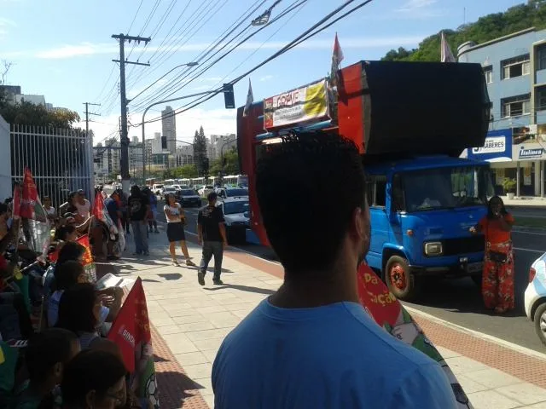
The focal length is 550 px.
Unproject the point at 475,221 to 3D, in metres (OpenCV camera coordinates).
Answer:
(3.26, 0.27, 8.90)

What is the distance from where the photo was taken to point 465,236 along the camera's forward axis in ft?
29.0

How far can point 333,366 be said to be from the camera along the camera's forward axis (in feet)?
4.03

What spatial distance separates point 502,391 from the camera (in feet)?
17.0

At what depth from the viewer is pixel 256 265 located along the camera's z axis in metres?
12.9

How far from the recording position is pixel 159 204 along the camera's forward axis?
4762cm

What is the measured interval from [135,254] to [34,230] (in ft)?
26.4

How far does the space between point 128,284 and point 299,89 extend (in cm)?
709

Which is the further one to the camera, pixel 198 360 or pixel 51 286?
pixel 198 360

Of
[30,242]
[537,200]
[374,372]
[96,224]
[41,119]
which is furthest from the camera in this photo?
[537,200]

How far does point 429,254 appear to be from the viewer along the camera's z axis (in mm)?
8711

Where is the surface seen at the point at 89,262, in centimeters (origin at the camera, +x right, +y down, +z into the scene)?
(-237, 74, 714)

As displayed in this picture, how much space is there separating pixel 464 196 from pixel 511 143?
33.2 m

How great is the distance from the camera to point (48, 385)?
2926 mm

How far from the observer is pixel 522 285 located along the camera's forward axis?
1022 centimetres

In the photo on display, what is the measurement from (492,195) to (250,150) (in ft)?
20.2

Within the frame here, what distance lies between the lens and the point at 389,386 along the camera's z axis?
117 centimetres

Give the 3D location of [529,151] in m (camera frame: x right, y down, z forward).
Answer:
(18.88, -3.93, 40.78)

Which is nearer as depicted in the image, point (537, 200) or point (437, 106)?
point (437, 106)

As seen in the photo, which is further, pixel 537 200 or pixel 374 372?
pixel 537 200

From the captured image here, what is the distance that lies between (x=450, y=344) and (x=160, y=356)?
3452 millimetres

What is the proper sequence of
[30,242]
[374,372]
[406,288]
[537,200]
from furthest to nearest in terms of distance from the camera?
[537,200] > [406,288] > [30,242] > [374,372]

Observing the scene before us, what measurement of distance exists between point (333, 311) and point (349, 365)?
156 mm
